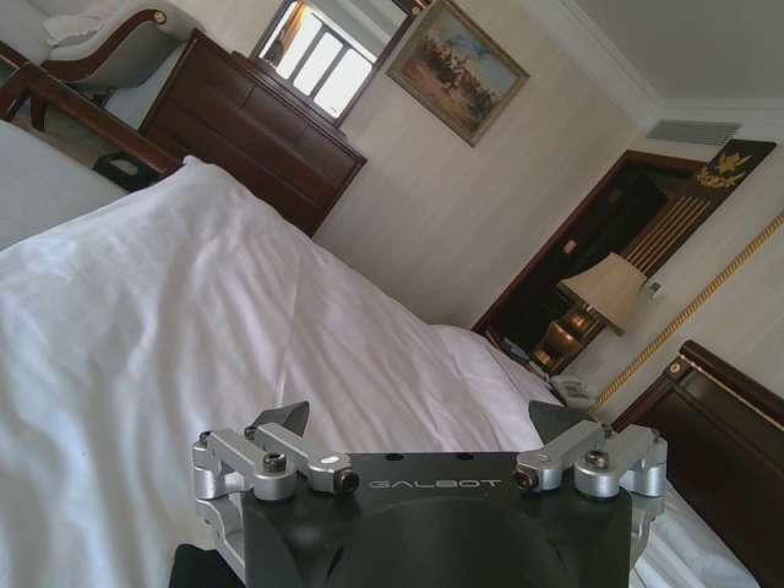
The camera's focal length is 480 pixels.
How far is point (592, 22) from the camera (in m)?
3.217
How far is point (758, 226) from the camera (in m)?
2.324
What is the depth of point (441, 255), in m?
3.759
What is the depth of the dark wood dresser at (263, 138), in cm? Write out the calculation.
Actual size ~ 115.2 cm
Opposite edges: (167, 81), (346, 187)
Apparent size = sqrt((346 - 167)**2 + (187 - 81)**2) = 208 px
Depth = focal length * actual size / apparent size = 480 * 115.2 / 208 = 265.8 cm
